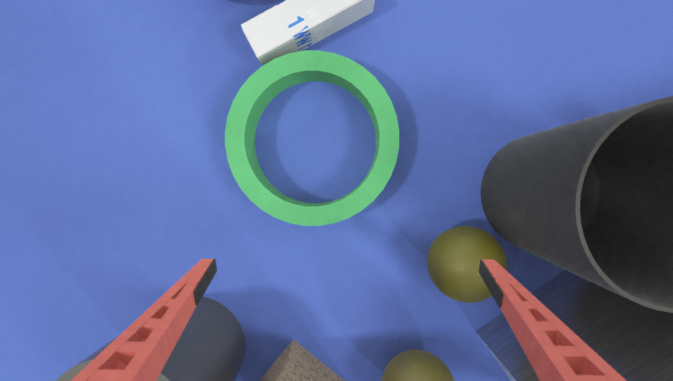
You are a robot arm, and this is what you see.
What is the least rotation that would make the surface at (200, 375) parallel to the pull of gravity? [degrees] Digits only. 1
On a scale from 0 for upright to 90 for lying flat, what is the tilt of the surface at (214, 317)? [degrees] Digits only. 1
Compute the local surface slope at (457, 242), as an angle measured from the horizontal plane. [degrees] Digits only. 53
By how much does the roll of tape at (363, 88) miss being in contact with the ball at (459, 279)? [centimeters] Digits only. 4.2
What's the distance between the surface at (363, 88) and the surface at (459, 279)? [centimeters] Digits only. 11.4
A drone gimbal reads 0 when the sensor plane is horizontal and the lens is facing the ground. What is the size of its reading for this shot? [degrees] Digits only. 3
